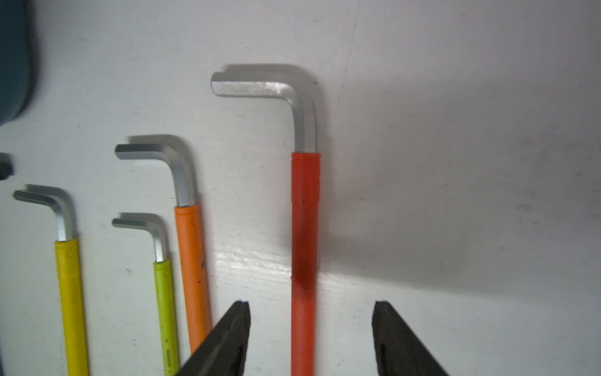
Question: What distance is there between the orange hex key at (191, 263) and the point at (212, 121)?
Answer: 7.3 cm

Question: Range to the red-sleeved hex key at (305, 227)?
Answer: 10.8 cm

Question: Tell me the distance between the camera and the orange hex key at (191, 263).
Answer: 12.8 cm

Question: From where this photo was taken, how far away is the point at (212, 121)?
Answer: 12.1 cm

